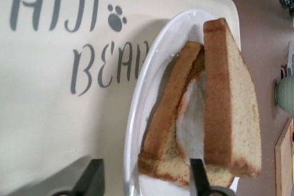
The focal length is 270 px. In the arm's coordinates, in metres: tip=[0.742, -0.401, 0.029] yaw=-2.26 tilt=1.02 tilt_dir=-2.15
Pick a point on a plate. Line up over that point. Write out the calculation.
Plate: at (135, 140)
Going straight down, the gripper lands at: (134, 169)
Offset right in the image: about 0.007 m
Offset up in the image: about 0.017 m
Image right, in the arm's axes = (cos(yaw), sin(yaw)) = (cos(-2.26), sin(-2.26)) = (-0.636, -0.772)
Image up, in the arm's axes = (-sin(yaw), cos(yaw)) = (0.772, -0.636)
Move = offset right * image right + offset up * image up = 0.007 * (-0.636, -0.772) + 0.017 * (0.772, -0.636) = (0.009, -0.016) m
New position = tip + move = (0.742, -0.401) + (0.009, -0.016) = (0.751, -0.417) m
Length of the move = sqrt(0.009^2 + (-0.016)^2) = 0.018 m
Lined up already (within 0.02 m)? 0.018 < 0.02, so yes
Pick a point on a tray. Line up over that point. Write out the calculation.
Tray: at (23, 110)
Going straight down, the gripper lands at: (134, 169)
Offset right in the image: about -0.057 m
Offset up in the image: about 0.044 m
Image right, in the arm's axes = (cos(yaw), sin(yaw)) = (cos(-2.26), sin(-2.26)) = (-0.636, -0.772)
Image up, in the arm's axes = (-sin(yaw), cos(yaw)) = (0.772, -0.636)
Move = offset right * image right + offset up * image up = -0.057 * (-0.636, -0.772) + 0.044 * (0.772, -0.636) = (0.070, 0.016) m
New position = tip + move = (0.742, -0.401) + (0.070, 0.016) = (0.812, -0.385) m
Length of the move = sqrt(0.070^2 + 0.016^2) = 0.072 m
Lined up already (within 0.02 m)? 0.072 >= 0.02, so no
